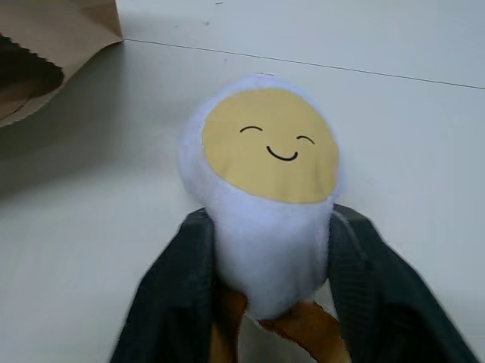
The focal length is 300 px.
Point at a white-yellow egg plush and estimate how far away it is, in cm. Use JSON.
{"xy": [258, 158], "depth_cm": 8.4}
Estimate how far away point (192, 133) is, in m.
0.110
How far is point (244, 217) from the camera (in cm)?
7.6
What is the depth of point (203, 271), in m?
0.064
